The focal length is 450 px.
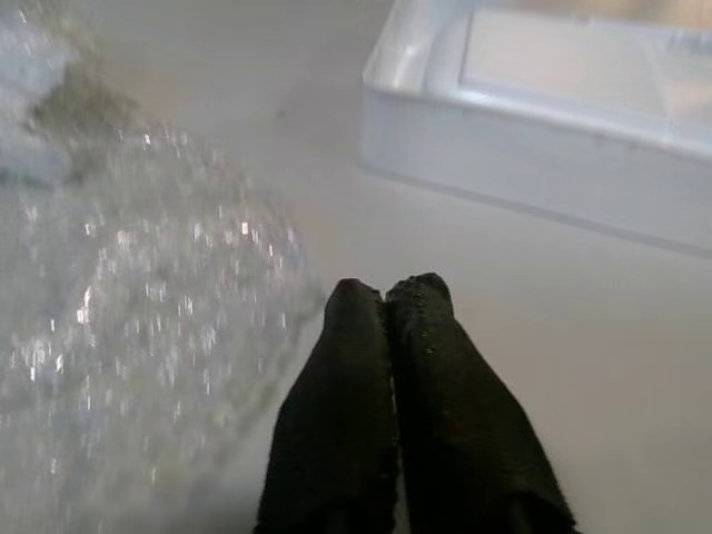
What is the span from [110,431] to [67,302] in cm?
2.9

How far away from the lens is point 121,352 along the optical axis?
0.088m

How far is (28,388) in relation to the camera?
3.18 inches

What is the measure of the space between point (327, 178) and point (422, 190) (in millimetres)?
30

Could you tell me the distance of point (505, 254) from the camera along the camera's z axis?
0.128 meters

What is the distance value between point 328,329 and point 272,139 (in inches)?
3.59

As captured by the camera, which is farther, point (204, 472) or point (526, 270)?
point (526, 270)

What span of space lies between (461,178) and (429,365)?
0.307ft

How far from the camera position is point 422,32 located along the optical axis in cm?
21.6

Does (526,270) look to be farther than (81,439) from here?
Yes

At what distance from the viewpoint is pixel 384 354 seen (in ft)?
0.226

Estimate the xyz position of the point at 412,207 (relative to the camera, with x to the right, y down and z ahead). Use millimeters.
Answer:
(18, -16, 137)

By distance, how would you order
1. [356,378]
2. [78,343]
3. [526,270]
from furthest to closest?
[526,270] → [78,343] → [356,378]

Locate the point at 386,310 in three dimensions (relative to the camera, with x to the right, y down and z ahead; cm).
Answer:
(0.6, 1.0, 8.4)

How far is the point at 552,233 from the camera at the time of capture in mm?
134

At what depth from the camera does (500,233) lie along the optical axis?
0.437ft

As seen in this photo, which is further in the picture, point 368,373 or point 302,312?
point 302,312

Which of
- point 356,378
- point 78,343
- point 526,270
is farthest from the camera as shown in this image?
point 526,270

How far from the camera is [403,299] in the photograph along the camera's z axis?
8.3 cm

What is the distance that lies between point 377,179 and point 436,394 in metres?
0.093

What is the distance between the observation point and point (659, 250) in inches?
5.16

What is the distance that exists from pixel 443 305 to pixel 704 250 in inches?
3.95

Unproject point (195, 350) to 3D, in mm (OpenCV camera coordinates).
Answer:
(-32, 18, 90)
